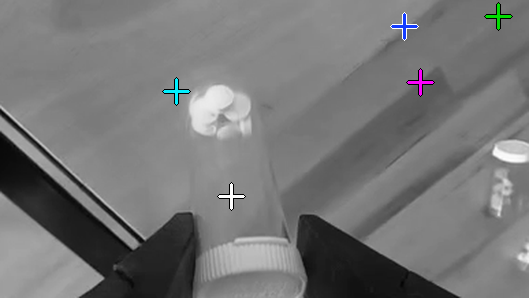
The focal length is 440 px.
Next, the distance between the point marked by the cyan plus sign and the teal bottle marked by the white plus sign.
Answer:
47 millimeters
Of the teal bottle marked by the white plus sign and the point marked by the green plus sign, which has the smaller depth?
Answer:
The teal bottle marked by the white plus sign
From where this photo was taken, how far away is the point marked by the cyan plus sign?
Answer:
135 millimeters
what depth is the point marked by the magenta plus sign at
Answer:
339 millimeters
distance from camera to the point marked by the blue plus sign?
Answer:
150 millimeters
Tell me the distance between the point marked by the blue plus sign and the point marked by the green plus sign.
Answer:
230 millimeters
